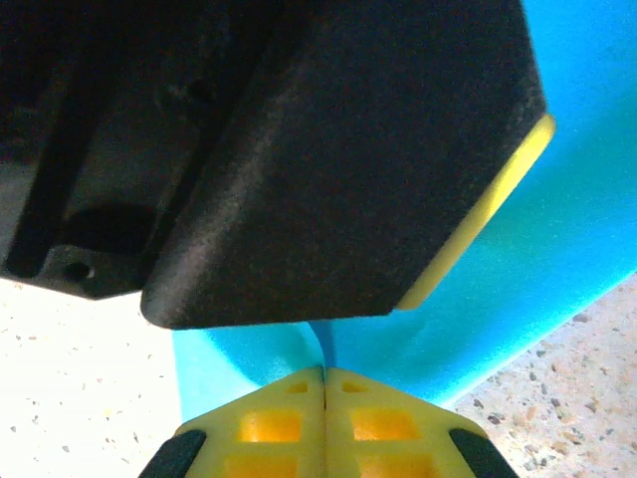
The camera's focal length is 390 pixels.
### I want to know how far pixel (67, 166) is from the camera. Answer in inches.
About 1.6 in

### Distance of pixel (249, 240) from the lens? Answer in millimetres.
About 45 mm

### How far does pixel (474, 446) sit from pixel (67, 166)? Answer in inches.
About 2.6 in

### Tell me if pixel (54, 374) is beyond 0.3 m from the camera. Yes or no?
No

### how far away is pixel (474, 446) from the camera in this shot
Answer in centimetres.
About 5.9 cm

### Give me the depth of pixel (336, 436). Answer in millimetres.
About 62 mm

